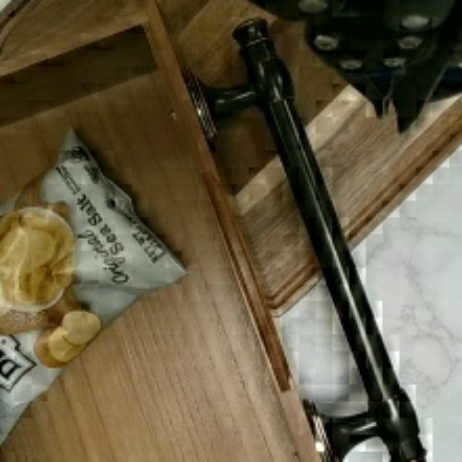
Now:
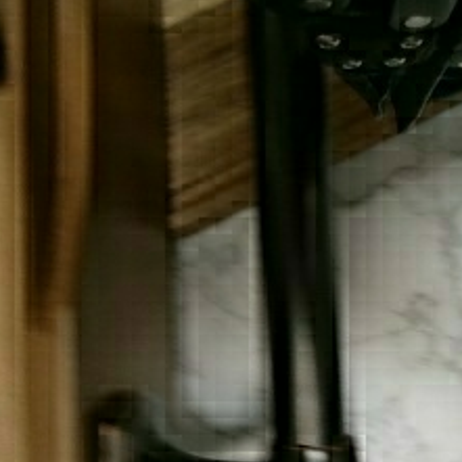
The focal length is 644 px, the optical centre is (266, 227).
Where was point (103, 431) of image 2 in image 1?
[313, 419]
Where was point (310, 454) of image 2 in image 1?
[388, 401]
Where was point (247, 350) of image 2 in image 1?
[331, 359]
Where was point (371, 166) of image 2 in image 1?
[362, 249]
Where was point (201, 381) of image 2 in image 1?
[313, 382]
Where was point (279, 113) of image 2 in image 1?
[334, 269]
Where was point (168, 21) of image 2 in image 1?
[242, 212]
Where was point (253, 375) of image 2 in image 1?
[338, 370]
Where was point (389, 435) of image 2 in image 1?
[412, 377]
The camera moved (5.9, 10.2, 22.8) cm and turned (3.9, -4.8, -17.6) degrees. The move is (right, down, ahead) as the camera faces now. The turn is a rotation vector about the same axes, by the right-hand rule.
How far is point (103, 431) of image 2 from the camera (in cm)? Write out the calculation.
Same point in image 1: (313, 419)
Lens distortion: small
Without the rotation = (313, 419) rotated by (-3.9, 4.8, 17.6) degrees = (299, 482)
Shift in x = 299 − 103 = 196 px
Pixels from centre = 299 − 266 = 33 px
Depth = (focal length × move right − pixels from centre × move ahead) / shift = (644 × 5.9 − 33 × 22.8) / 196 = (3799.6 − 752.4) / 196 = 3047.2 / 196 = 15.5 cm
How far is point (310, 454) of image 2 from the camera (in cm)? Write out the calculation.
Same point in image 1: (388, 401)
Lens distortion: small
Without the rotation = (388, 401) rotated by (-3.9, 4.8, 17.6) degrees = (380, 490)
Shift in x = 380 − 310 = 70 px
Pixels from centre = 380 − 266 = 114 px
Depth = (focal length × move right − pixels from centre × move ahead) / shift = (644 × 5.9 − 114 × 22.8) / 70 = (3799.6 − 2599.2) / 70 = 1200.4 / 70 = 17.1 cm
